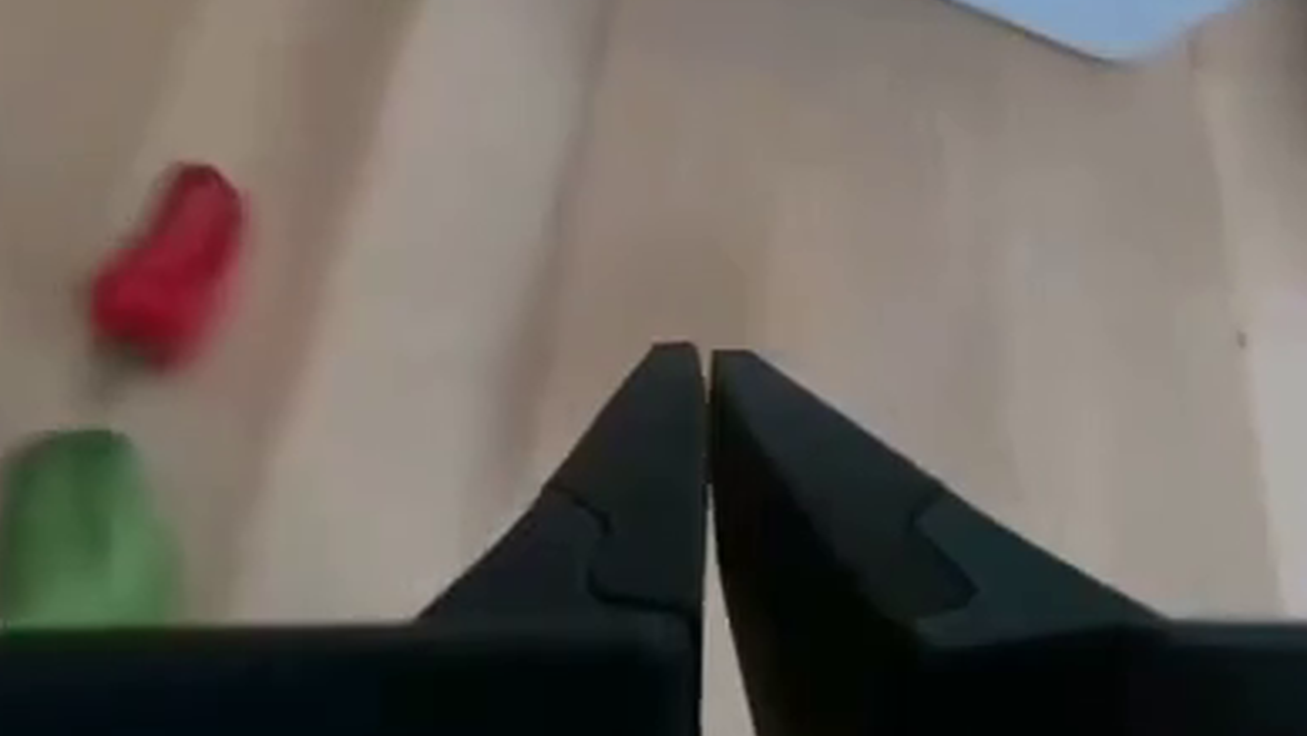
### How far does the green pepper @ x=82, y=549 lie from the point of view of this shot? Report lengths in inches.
About 6.6in.

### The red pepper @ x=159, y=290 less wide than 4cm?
Yes

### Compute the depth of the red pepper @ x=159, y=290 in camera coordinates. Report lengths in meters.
The depth is 0.190m.

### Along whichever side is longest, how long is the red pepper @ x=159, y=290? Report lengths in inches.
Best guess, 1.4in.

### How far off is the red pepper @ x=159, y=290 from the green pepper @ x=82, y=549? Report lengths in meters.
approx 0.045m

